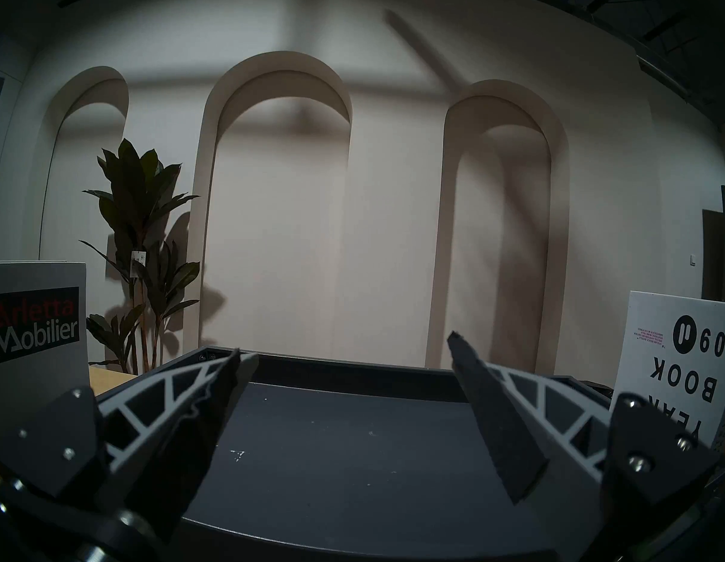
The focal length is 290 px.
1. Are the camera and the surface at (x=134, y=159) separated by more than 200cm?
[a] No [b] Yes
[a]
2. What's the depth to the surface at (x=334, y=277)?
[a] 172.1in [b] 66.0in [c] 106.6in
[b]
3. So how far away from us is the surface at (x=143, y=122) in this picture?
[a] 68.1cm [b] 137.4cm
[b]
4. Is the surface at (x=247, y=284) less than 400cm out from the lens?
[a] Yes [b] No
[a]
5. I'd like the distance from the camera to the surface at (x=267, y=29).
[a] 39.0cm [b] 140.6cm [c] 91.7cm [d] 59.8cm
[b]
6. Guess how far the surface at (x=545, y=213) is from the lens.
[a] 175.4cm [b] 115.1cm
[a]
